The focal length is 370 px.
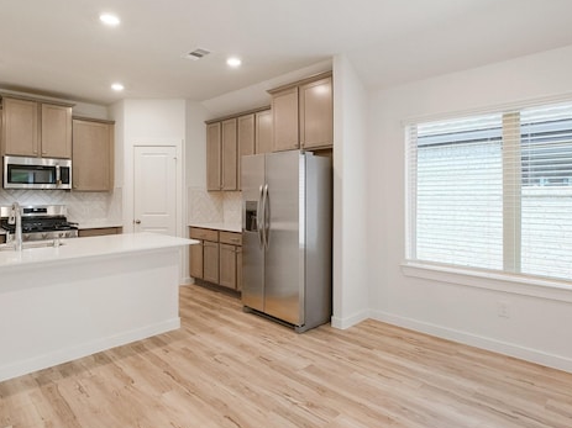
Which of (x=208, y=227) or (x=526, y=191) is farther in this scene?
(x=208, y=227)

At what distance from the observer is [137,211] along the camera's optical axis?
5.32 m

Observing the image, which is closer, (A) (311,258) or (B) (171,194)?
(A) (311,258)

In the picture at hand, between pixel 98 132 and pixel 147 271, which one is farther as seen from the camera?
pixel 98 132

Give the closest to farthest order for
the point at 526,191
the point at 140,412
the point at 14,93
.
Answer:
the point at 140,412
the point at 526,191
the point at 14,93

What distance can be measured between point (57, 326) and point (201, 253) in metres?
2.39

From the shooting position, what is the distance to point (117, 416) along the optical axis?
231cm

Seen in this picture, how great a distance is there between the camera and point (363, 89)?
12.6ft

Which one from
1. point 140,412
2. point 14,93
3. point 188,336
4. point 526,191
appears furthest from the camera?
point 14,93

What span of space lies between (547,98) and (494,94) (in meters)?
0.39

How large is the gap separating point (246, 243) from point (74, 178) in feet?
9.52

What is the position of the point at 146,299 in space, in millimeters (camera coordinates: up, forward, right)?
(-788, 3504, -1300)

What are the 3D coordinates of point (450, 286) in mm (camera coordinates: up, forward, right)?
(-668, 3444, 1521)

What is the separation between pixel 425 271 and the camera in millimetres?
3592

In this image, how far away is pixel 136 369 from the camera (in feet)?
9.53

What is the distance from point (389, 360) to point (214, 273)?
2.73 m

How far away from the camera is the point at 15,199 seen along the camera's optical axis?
5005mm

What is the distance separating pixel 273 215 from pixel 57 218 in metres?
3.36

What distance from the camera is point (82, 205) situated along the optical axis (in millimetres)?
5574

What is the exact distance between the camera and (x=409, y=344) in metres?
3.35

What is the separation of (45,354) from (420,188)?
11.7 ft

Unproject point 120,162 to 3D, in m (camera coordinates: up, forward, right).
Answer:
(0.77, 5.38, -2.41)

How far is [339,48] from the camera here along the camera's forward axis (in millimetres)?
3392
